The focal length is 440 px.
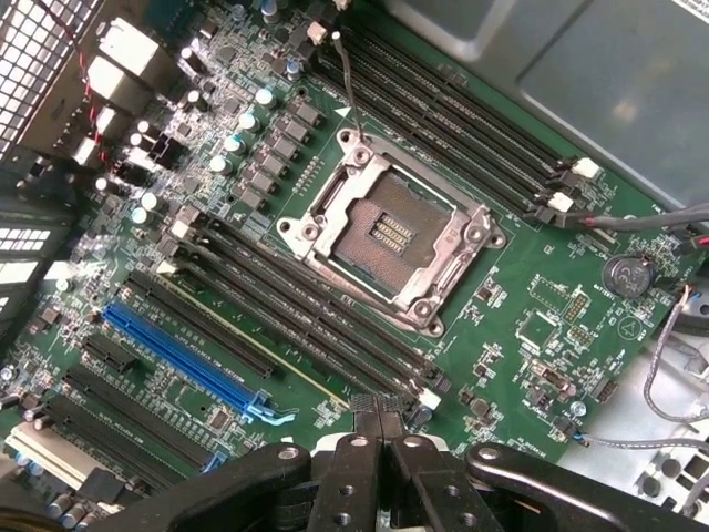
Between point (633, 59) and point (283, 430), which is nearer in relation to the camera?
point (633, 59)

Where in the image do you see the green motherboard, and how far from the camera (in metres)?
(521, 321), 0.227 metres

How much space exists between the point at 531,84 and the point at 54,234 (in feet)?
0.812

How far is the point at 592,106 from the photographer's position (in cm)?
19.1

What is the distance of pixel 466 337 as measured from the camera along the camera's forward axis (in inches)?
8.98

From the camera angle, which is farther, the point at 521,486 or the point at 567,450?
the point at 567,450

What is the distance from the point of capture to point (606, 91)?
6.94 inches

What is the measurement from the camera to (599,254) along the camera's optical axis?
0.737ft

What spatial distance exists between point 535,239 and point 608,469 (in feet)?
0.466

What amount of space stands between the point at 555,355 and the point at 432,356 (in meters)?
0.065

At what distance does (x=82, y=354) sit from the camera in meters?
0.234

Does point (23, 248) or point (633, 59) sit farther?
point (23, 248)

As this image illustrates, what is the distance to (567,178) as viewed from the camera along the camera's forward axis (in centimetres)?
20.4

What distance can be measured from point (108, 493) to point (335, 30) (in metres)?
0.254

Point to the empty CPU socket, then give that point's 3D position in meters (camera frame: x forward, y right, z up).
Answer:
(388, 234), at (0.224, 0.018, 0.019)

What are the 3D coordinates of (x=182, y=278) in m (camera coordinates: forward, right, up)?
(0.214, -0.084, -0.003)

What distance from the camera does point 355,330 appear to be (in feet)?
0.747

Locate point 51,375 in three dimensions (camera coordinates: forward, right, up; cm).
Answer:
(23.5, -16.4, -5.6)

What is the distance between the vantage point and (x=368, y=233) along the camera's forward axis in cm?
22.3
